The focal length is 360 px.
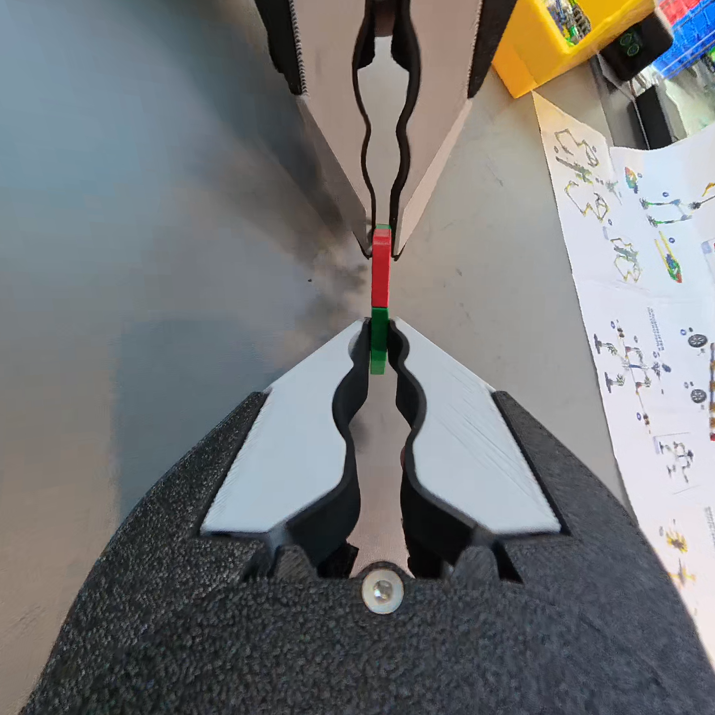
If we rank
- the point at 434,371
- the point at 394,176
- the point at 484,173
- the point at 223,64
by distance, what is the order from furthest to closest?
the point at 484,173 > the point at 394,176 > the point at 223,64 > the point at 434,371

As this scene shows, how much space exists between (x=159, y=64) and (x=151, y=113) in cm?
2.6

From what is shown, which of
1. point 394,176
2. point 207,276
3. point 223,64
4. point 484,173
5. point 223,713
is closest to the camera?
point 223,713

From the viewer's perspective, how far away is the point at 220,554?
0.202 ft

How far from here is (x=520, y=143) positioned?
0.961ft

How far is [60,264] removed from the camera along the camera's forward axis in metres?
0.122

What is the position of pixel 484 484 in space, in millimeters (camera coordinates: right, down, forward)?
(26, 25, 70)

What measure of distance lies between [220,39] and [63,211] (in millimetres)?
115

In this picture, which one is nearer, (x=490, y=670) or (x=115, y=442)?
(x=490, y=670)

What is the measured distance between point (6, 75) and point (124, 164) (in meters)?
0.039

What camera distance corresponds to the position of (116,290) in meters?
0.128

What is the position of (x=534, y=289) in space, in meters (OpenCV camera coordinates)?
(0.128, -0.048, 0.249)

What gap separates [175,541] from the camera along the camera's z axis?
0.064m

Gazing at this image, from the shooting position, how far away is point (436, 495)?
0.069m

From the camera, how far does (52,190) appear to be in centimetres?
12.7

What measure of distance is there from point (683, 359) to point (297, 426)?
41.8cm

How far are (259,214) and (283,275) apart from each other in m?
0.029

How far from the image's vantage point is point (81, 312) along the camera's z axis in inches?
4.78

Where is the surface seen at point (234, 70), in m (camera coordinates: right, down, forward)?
(-0.056, -0.132, 0.173)

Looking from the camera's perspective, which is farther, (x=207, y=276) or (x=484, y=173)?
(x=484, y=173)

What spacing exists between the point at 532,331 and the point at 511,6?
0.552 ft

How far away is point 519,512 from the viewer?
6.4 cm

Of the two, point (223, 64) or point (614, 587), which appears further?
point (223, 64)
